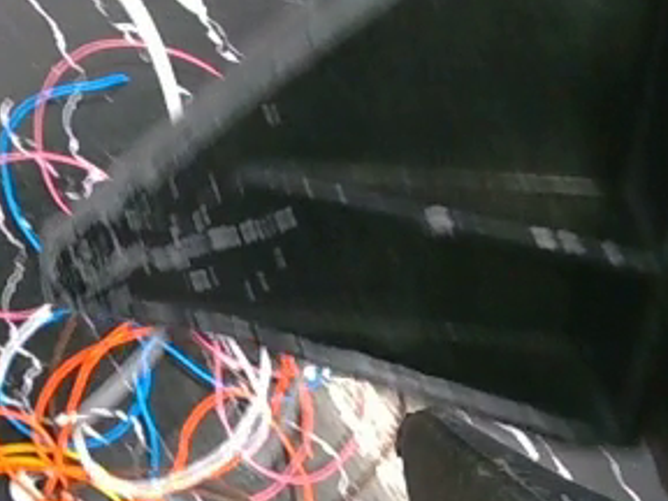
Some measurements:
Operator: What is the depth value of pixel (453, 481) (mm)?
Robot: 126 millimetres
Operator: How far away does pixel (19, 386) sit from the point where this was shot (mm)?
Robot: 345 millimetres
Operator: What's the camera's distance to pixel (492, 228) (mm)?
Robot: 103 millimetres
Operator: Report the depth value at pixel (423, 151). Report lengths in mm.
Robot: 102 millimetres
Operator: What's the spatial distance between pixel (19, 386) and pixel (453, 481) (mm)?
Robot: 261 millimetres
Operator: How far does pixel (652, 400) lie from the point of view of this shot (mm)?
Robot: 103 millimetres
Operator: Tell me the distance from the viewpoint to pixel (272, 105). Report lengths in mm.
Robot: 102 millimetres
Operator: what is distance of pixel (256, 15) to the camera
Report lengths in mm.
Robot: 445 millimetres
